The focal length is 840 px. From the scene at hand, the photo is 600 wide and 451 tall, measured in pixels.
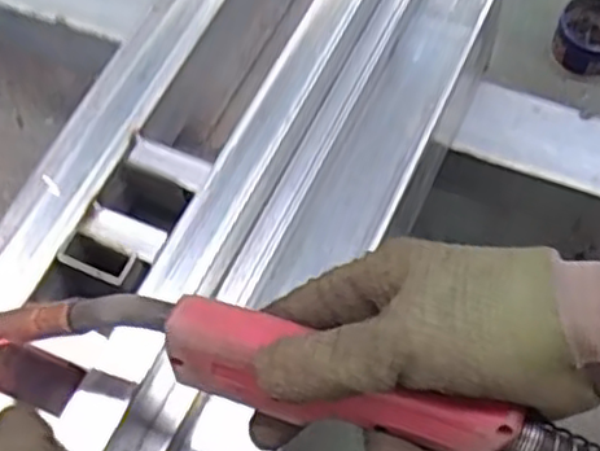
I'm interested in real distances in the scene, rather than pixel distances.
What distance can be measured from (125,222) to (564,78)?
2.020 ft

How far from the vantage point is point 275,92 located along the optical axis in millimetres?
528

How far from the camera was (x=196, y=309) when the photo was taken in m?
0.353

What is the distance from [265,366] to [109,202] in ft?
0.677

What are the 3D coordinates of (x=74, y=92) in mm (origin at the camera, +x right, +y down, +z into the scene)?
(-246, -144, 954)

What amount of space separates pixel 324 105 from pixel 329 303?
0.771ft

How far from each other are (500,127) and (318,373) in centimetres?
47.6

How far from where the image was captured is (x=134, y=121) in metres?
0.516

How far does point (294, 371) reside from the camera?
1.056ft

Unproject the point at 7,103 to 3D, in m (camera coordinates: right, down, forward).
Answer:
(-0.315, -0.131, 0.946)

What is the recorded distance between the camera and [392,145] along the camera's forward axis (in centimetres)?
58.9

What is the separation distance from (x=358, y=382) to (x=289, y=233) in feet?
0.793

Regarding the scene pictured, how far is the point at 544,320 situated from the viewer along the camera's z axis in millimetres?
302

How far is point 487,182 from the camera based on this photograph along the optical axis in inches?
29.33

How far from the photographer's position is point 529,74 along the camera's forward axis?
3.110 feet

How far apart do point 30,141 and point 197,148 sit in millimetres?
435

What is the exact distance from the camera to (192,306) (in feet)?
1.160

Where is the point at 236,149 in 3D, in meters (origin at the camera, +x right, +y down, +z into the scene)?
(-0.037, -0.044, 0.505)
